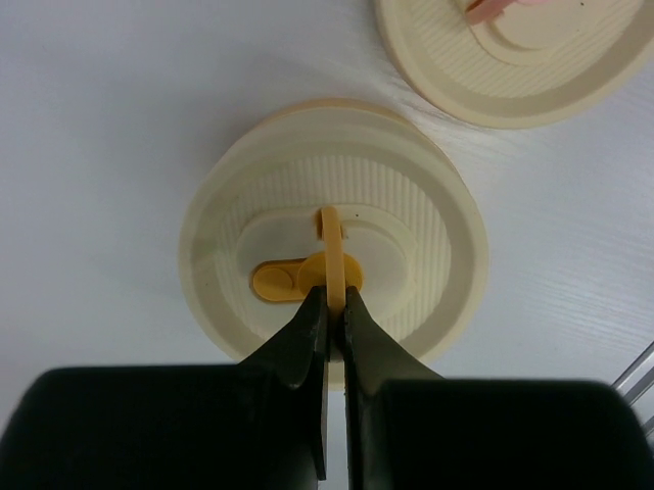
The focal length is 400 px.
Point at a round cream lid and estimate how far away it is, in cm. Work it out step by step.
Location: (409, 226)
Edges: (181, 227), (486, 232)
Size in the image = sqrt((486 - 181)^2 + (232 - 227)^2) = 305 px
Real size: about 11.0 cm
Distance = focal length * real size / size in the image = 400 * 11.0 / 305 = 14.4 cm
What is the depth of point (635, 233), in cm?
20.9
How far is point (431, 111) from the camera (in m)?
0.182
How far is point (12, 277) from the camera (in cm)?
22.9
